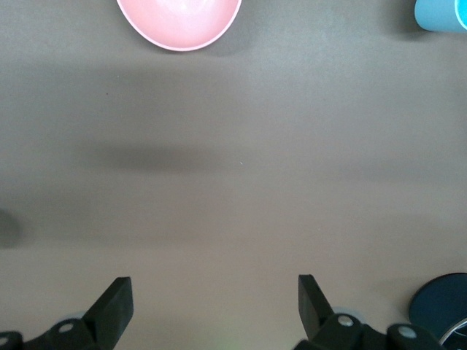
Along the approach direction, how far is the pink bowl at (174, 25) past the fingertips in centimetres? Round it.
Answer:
19 centimeters
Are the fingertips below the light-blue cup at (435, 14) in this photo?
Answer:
yes
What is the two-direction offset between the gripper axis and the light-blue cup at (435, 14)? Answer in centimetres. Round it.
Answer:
24 centimeters right, 22 centimeters up
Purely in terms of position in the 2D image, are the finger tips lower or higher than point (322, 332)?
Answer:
higher
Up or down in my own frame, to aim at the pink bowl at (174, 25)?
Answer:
up
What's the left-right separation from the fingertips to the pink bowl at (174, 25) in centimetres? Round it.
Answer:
6 centimeters left
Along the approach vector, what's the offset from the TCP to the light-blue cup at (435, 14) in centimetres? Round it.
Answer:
18 centimeters
